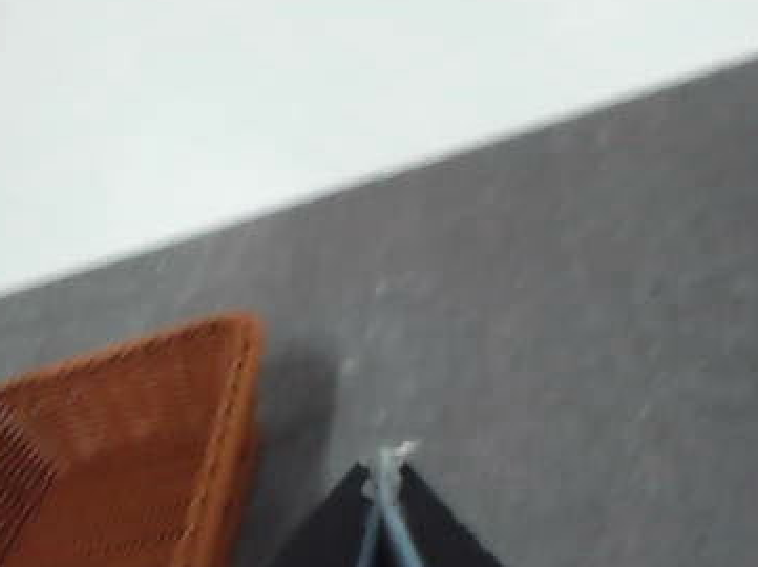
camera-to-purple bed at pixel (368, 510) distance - Purple bed not visible
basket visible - Yep
